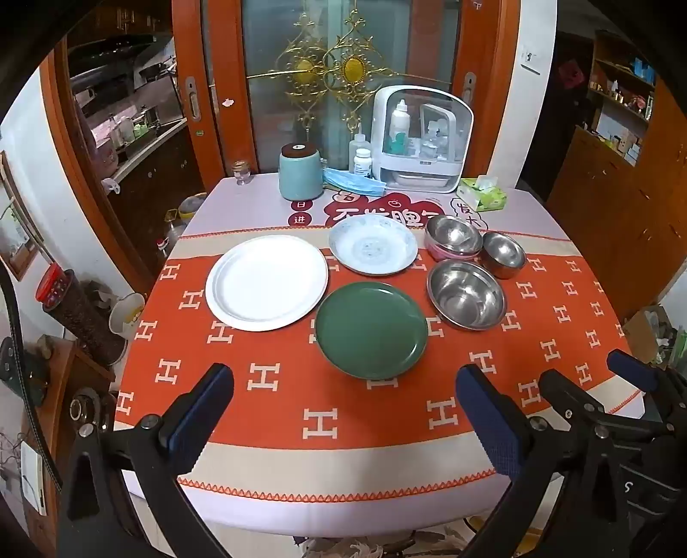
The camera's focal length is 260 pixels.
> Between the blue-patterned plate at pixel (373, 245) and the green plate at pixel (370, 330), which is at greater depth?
The blue-patterned plate.
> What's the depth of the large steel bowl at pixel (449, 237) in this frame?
Roughly 512 millimeters.
